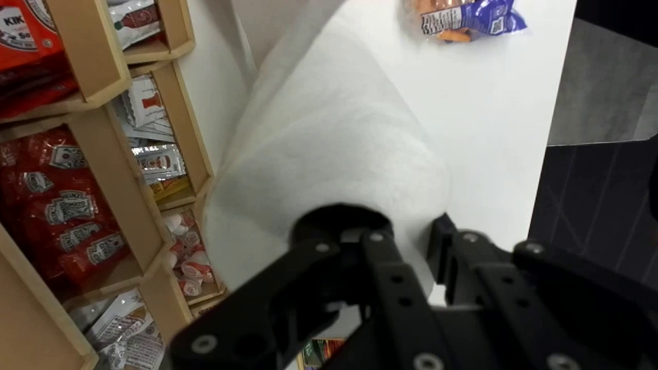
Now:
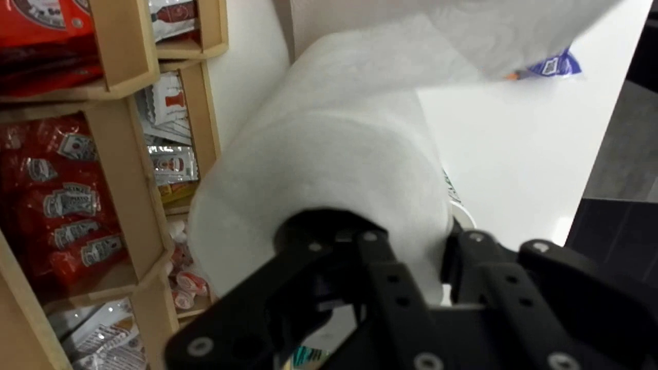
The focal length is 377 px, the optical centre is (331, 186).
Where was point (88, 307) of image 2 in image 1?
[102, 301]
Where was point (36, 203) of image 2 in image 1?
[38, 213]
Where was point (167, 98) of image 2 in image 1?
[144, 101]
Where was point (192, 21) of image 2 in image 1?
[157, 24]
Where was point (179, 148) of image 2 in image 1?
[163, 146]
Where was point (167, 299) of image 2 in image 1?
[174, 287]
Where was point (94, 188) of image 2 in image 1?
[88, 192]
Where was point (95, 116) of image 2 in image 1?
[78, 127]
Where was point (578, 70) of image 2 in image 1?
[523, 26]
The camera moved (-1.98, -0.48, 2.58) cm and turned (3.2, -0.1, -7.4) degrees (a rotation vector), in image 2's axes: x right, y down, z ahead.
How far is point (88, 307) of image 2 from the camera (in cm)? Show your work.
Match in image 1: (102, 301)
Lens distortion: small
With the camera's turn undone = (102, 301) rotated by (-3.2, 0.1, 7.4) degrees = (85, 293)
Shift in y = 293 - 307 = -14 px
Pixels from centre = 293 - 186 = 107 px
Depth = (focal length × move down - pixels from centre × move ahead) / shift = (377 × (-0.48) - 107 × 2.58) / (-14) = (-180.96 - 276.06) / (-14) = -457.02 / (-14) = 32.6 cm
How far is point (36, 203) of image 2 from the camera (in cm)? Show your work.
Match in image 1: (38, 213)
Lens distortion: small
With the camera's turn undone = (38, 213) rotated by (-3.2, 0.1, 7.4) degrees = (36, 196)
Shift in y = 196 - 203 = -7 px, too small to triangulate
Depth ≈ 28.2 cm
